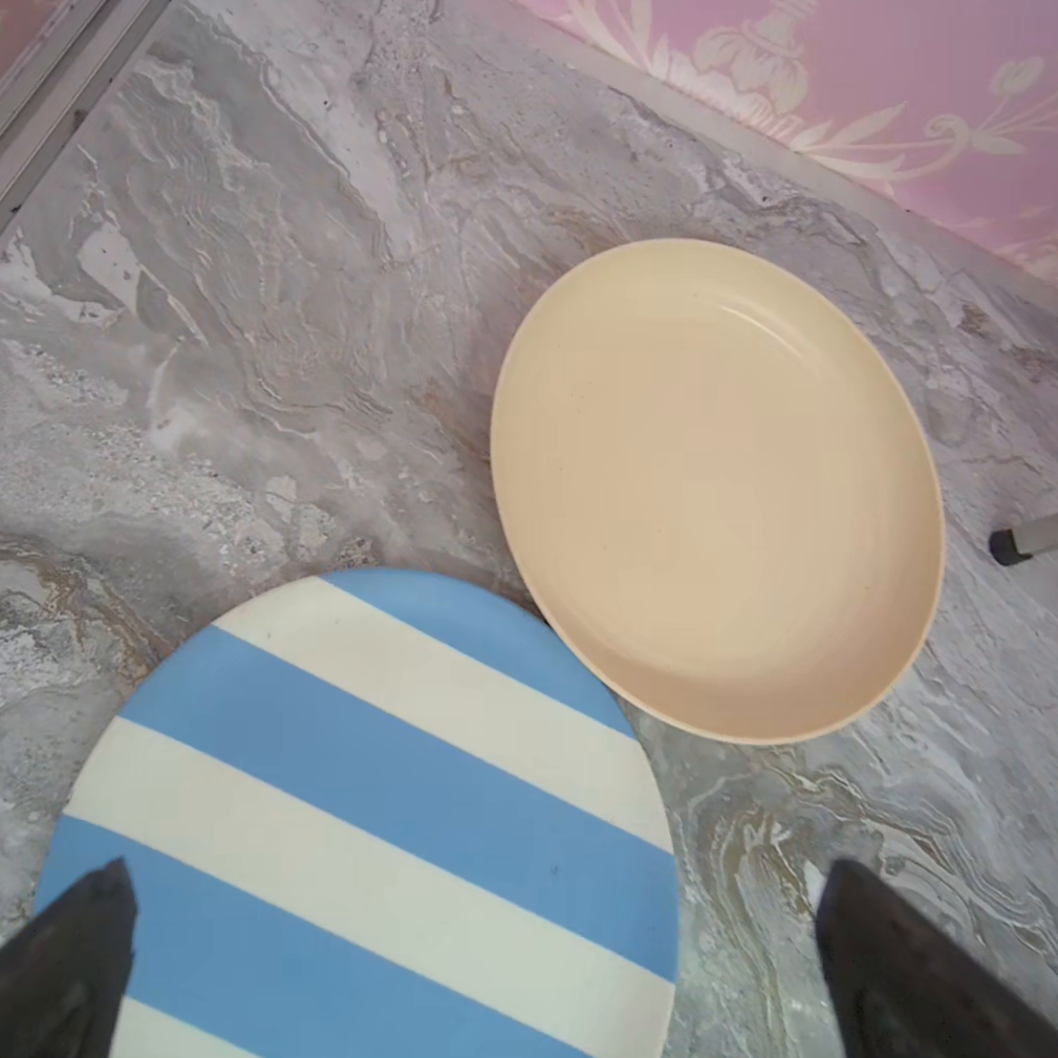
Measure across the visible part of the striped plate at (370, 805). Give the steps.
Physical size ≈ 20.2 cm
Opposite edges: (48, 853), (673, 853)
Apparent size = 673 - 48 = 625 px
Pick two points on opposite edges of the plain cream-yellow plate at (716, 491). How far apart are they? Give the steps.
Physical size ≈ 19.8 cm
Opposite edges: (572, 269), (862, 715)
Apparent size = sqrt((862 - 572)^2 + (715 - 269)^2) = 532 px
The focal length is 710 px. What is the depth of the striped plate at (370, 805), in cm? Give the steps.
Distance from the camera = focal length * physical size / apparent size = 710 * 20.2 / 625 = 22.9 cm
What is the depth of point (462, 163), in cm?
33.3
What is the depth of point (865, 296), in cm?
36.7
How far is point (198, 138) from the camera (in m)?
0.30
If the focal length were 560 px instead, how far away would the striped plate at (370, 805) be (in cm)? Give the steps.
Distance from the camera = focal length * physical size / apparent size = 560 * 20.2 / 625 = 18.1 cm
